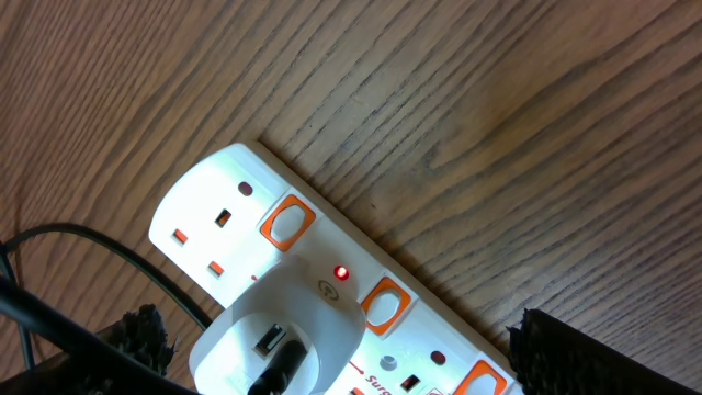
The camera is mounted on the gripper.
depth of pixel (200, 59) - 172 millimetres
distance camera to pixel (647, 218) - 143 millimetres
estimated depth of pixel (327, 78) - 160 millimetres
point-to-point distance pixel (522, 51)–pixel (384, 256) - 103 millimetres
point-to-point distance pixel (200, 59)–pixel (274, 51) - 39 millimetres
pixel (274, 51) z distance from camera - 163 millimetres
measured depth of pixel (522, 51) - 141 millimetres
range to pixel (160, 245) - 168 millimetres
